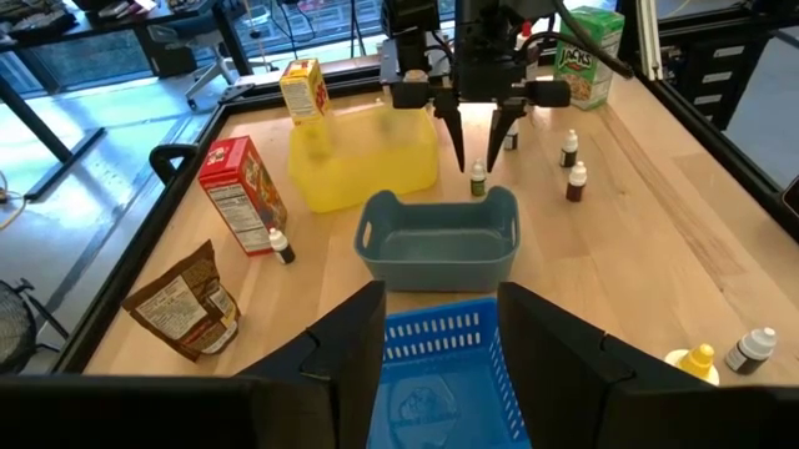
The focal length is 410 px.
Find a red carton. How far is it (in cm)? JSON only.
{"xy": [234, 178], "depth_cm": 40.7}
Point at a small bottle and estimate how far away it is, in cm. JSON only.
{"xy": [750, 353], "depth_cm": 29.1}
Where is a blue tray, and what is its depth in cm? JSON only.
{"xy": [445, 400], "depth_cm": 32.8}
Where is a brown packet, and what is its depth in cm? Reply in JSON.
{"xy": [181, 306], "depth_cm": 35.2}
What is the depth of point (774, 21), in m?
0.665
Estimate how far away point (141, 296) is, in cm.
31.2
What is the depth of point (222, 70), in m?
3.076
